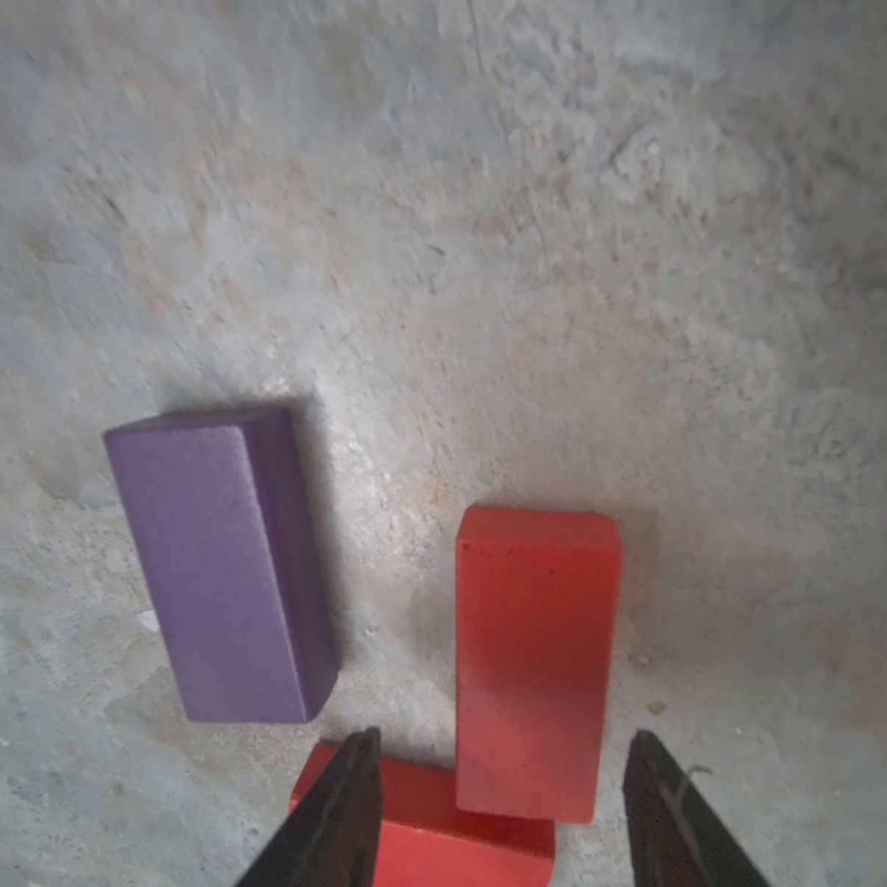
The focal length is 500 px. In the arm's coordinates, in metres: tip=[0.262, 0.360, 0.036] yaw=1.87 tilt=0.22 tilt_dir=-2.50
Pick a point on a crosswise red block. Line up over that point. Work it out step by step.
Crosswise red block: pixel (469, 854)
Spot straight below the gripper: (505, 726)
Offset right in the picture ≈ -0.008 m
Offset up in the picture ≈ -0.037 m
Picture right, in the arm's axes = (cos(yaw), sin(yaw)) = (cos(1.87), sin(1.87)) = (-0.295, 0.956)
Picture up, in the arm's axes = (-sin(yaw), cos(yaw)) = (-0.956, -0.295)
Move = offset right × picture right + offset up × picture up = -0.008 × (-0.295, 0.956) + (-0.037) × (-0.956, -0.295) = (0.038, 0.003) m
New position = tip + move = (0.262, 0.360) + (0.038, 0.003) = (0.300, 0.363) m
Length of the move = √(0.038² + 0.003²) = 0.038 m
Lined up to begin with (within 0.02 m)? 0.038 ≥ 0.02, so no
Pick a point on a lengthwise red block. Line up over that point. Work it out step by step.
Lengthwise red block: pixel (531, 616)
Spot straight below the gripper: (505, 726)
Offset right in the picture ≈ 0.004 m
Offset up in the picture ≈ 0.024 m
Picture right, in the arm's axes = (cos(yaw), sin(yaw)) = (cos(1.87), sin(1.87)) = (-0.295, 0.956)
Picture up, in the arm's axes = (-sin(yaw), cos(yaw)) = (-0.956, -0.295)
Move = offset right × picture right + offset up × picture up = 0.004 × (-0.295, 0.956) + 0.024 × (-0.956, -0.295) = (-0.024, -0.003) m
New position = tip + move = (0.262, 0.360) + (-0.024, -0.003) = (0.238, 0.357) m
Length of the move = √((-0.024)² + (-0.003)²) = 0.024 m
Lined up to begin with (within 0.02 m)? 0.024 ≥ 0.02, so no
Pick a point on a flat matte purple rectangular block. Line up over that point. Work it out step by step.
Flat matte purple rectangular block: pixel (224, 568)
Spot straight below the gripper: (505, 726)
Offset right in the picture ≈ -0.057 m
Offset up in the picture ≈ 0.028 m
Picture right, in the arm's axes = (cos(yaw), sin(yaw)) = (cos(1.87), sin(1.87)) = (-0.295, 0.956)
Picture up, in the arm's axes = (-sin(yaw), cos(yaw)) = (-0.956, -0.295)
Move = offset right × picture right + offset up × picture up = -0.057 × (-0.295, 0.956) + 0.028 × (-0.956, -0.295) = (-0.010, -0.063) m
New position = tip + move = (0.262, 0.360) + (-0.010, -0.063) = (0.252, 0.297) m
Length of the move = √((-0.010)² + (-0.063)²) = 0.064 m
Lined up to begin with (within 0.02 m)? 0.064 ≥ 0.02, so no
